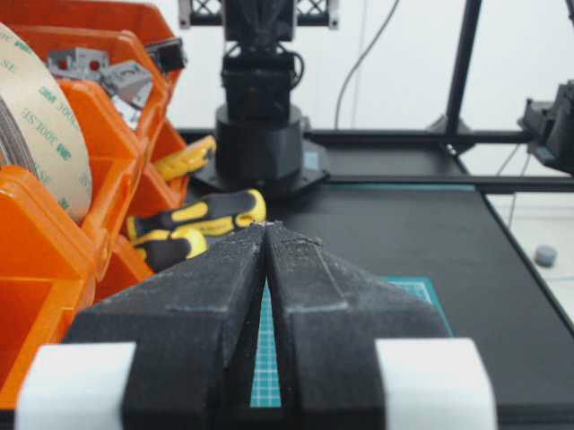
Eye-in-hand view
camera depth of the point at (347, 114) (centimeters): 194
depth to the point at (378, 253) (centimeters): 67
distance from camera to the point at (391, 65) (centimeters): 186
